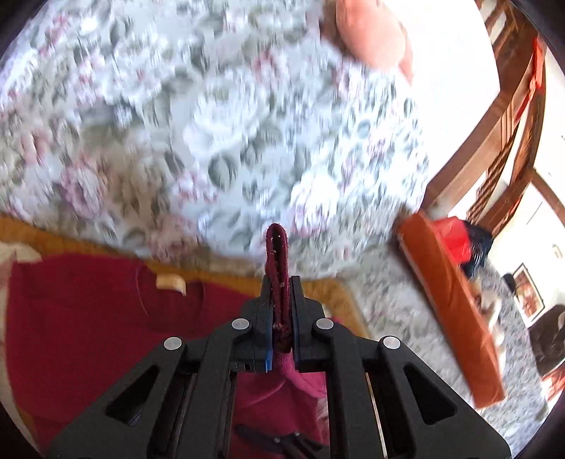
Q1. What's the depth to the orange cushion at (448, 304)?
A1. ~391 mm

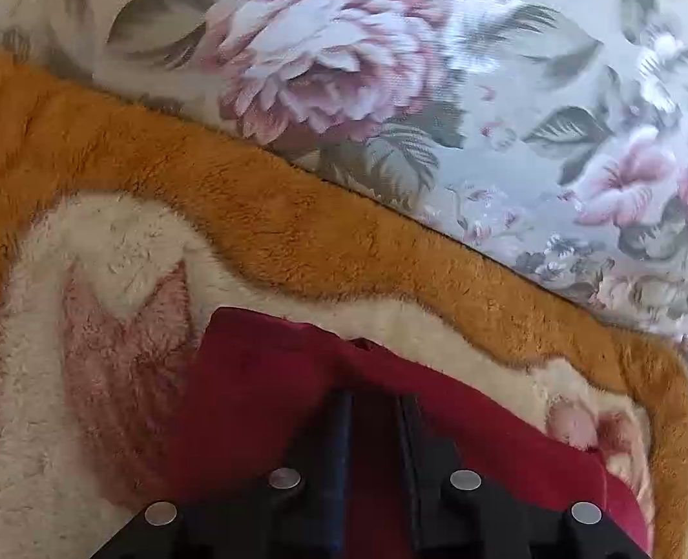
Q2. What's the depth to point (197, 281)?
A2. ~118 mm

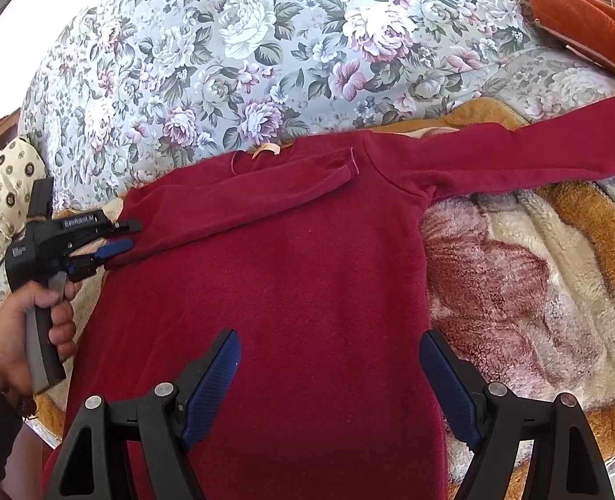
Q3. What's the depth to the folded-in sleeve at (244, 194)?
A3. ~305 mm

